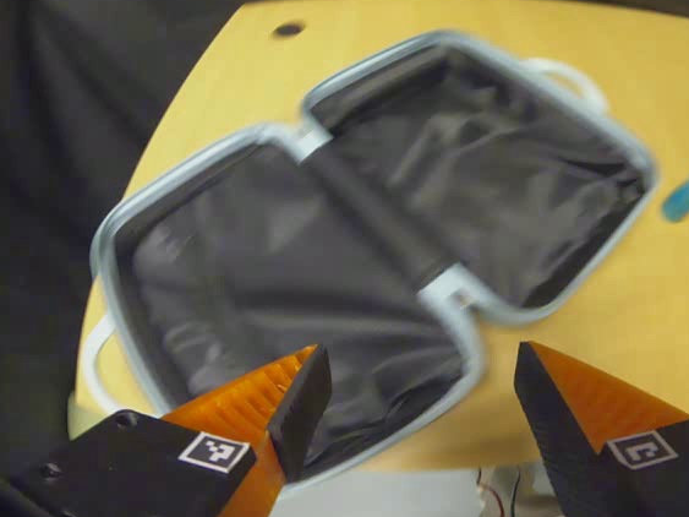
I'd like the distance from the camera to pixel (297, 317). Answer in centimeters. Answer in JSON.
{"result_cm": 29.4}
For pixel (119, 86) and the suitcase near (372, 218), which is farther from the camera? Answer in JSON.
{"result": "pixel (119, 86)"}
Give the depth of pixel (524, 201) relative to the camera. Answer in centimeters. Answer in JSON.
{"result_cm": 34.1}
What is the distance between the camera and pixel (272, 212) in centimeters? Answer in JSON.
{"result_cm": 33.2}
